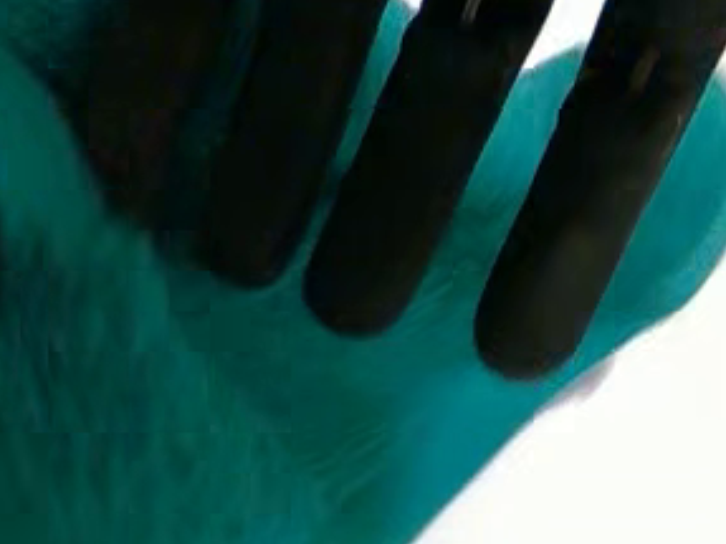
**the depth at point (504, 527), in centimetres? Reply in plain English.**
Point (504, 527) sits about 20cm away.

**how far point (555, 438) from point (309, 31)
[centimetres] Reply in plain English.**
I get 13cm.

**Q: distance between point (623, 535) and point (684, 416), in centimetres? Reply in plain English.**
Somewhere around 6cm.

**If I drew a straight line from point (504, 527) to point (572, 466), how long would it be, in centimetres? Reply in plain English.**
Close to 3cm.

